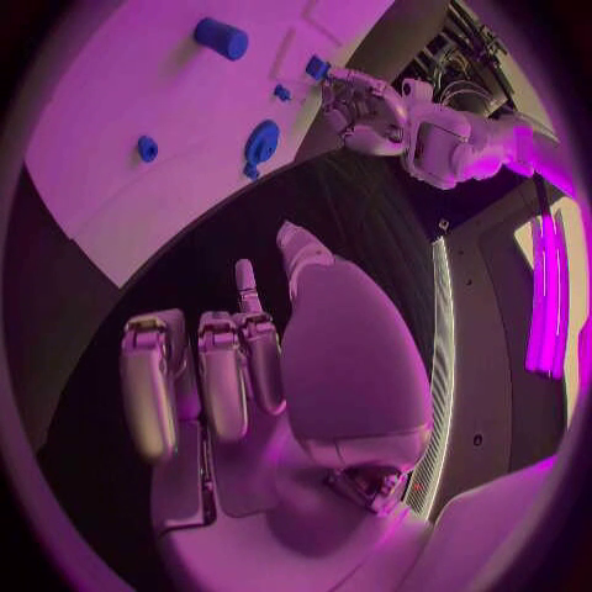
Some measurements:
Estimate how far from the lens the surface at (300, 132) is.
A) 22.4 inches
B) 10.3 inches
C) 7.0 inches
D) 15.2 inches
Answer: B) 10.3 inches
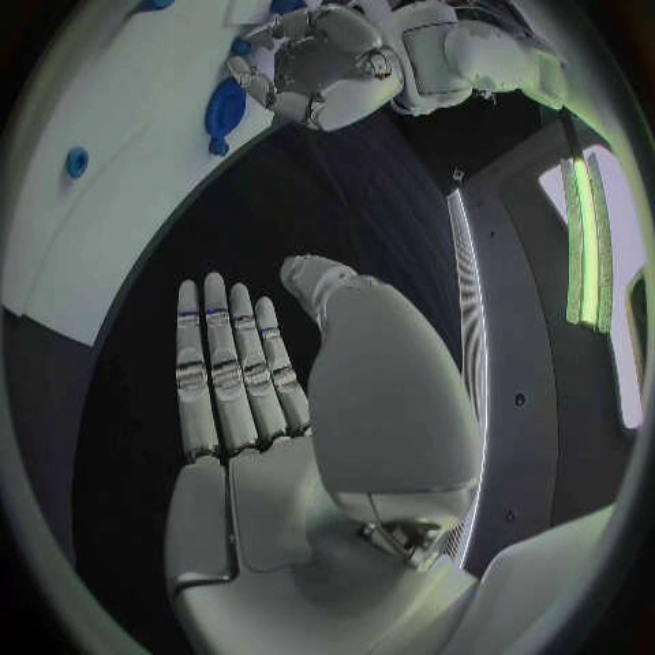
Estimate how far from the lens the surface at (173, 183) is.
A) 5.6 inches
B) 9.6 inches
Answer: A) 5.6 inches
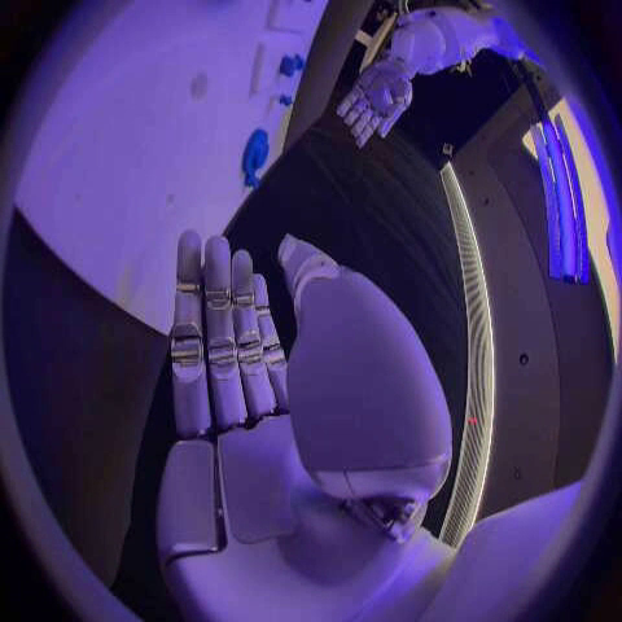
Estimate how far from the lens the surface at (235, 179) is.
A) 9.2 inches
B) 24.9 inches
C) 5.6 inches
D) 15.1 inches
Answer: A) 9.2 inches
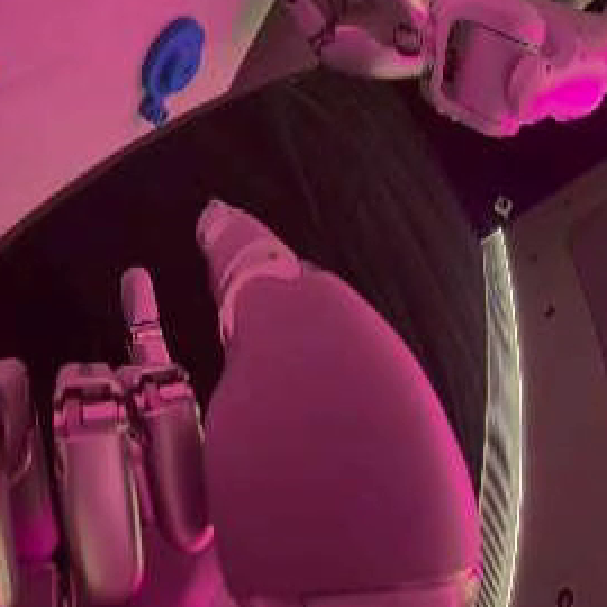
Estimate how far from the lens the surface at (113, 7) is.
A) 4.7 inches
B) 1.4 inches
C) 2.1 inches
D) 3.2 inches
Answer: A) 4.7 inches
